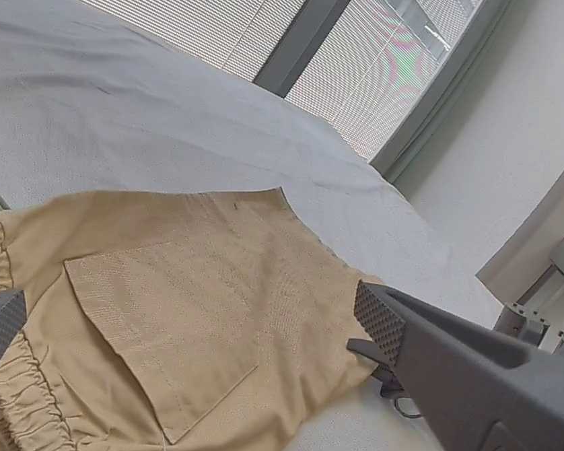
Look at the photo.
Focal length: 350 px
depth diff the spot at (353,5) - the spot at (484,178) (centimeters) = -57
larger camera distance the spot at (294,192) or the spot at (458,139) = spot at (458,139)
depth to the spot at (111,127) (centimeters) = 39
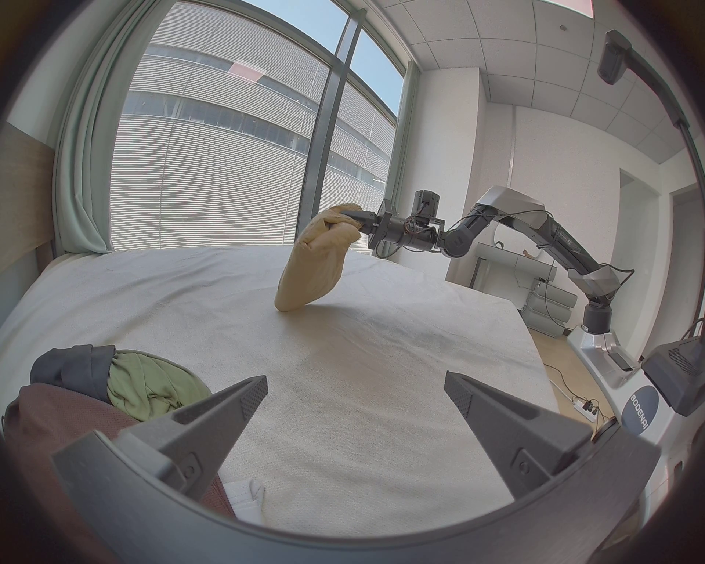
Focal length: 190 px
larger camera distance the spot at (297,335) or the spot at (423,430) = spot at (297,335)
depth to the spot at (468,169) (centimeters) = 164
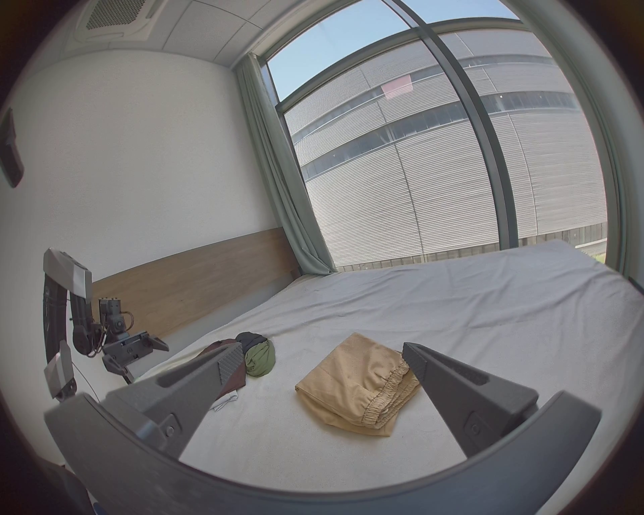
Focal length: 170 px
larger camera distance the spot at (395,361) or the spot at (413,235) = spot at (413,235)
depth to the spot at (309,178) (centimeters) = 141
